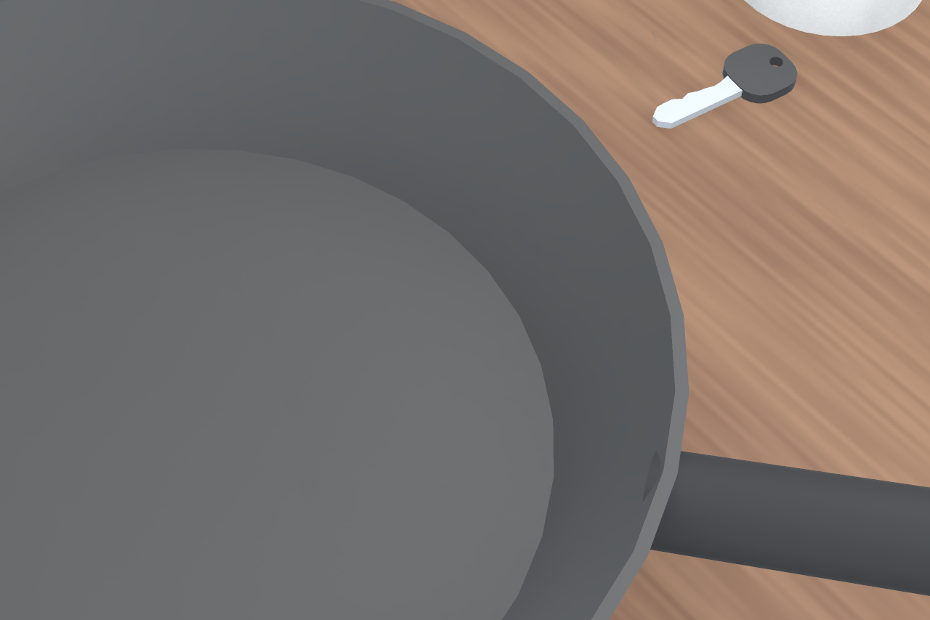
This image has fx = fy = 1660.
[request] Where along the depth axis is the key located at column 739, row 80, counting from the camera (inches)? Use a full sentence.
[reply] The key located at column 739, row 80 has a depth from the camera of 18.6 in.
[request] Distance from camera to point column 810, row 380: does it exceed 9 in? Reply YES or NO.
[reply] YES.
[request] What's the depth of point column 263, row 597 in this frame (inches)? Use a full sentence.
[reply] From the viewpoint of this photo, point column 263, row 597 is 14.7 in away.
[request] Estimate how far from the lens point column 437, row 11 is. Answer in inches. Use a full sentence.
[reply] The z-distance from the camera to point column 437, row 11 is 19.4 in.
